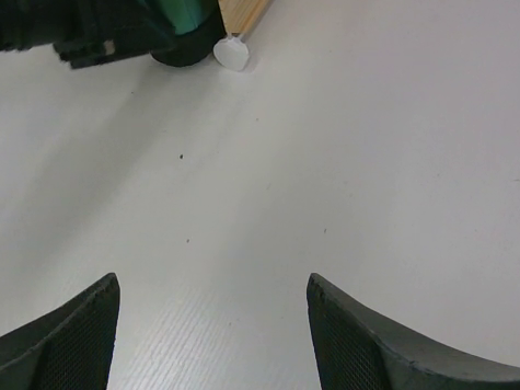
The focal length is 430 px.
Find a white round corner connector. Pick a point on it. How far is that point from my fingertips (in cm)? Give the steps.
Where the fingertips would meet: at (211, 284), depth: about 14.9 cm
White round corner connector: at (232, 54), depth: about 42.5 cm
Ahead = object depth - fingertip depth = 42.5 - 14.9 = 27.6 cm
Right of the fingertips: about 1.8 cm
Down from the fingertips: about -19.0 cm
Distance = sqrt(ahead^2 + right^2 + down^2) = sqrt(27.6^2 + 1.8^2 + (-19.0)^2) = 33.6 cm
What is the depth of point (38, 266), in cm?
40.2
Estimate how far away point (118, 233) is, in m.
0.398
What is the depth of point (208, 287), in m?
0.363
